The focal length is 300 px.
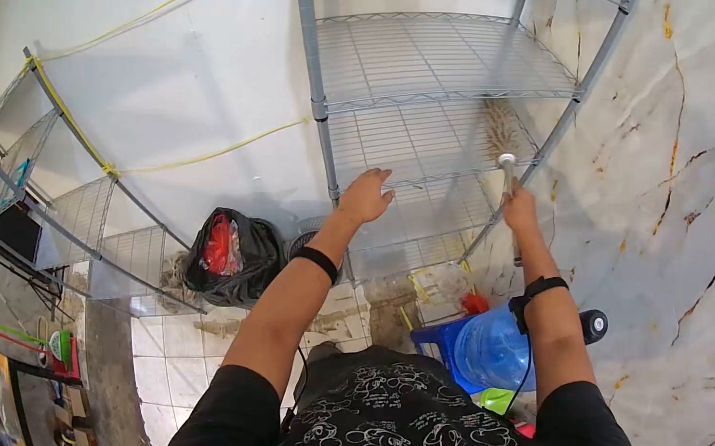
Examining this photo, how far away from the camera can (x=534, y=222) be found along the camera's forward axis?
492 mm

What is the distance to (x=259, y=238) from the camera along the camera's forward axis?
3.248 feet

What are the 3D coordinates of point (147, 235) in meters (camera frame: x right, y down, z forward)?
(-1.031, 0.078, 1.177)

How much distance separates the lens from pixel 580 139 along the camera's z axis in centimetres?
57.6

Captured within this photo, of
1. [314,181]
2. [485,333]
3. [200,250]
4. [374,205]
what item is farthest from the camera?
[314,181]

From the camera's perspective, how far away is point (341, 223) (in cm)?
46.8

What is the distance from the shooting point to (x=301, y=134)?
1018 mm

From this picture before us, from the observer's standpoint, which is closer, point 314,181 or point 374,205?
point 374,205

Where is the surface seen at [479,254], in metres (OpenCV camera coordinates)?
(0.587, 0.158, 1.350)

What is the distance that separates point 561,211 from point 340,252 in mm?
664

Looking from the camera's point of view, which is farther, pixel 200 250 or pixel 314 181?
pixel 314 181

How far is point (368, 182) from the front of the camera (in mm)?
532

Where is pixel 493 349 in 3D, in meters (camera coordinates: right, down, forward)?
(0.399, 0.392, 0.768)

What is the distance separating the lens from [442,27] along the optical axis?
1.914 ft

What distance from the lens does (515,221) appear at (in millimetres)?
506

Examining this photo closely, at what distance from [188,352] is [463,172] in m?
1.587

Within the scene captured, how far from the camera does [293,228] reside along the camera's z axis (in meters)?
1.458

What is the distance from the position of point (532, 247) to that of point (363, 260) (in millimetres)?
1121

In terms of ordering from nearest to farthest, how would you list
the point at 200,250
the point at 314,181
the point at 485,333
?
the point at 485,333 → the point at 200,250 → the point at 314,181

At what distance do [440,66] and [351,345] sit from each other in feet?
4.091

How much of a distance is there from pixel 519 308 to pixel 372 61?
1.747 feet

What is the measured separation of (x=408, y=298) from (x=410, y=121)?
3.170ft
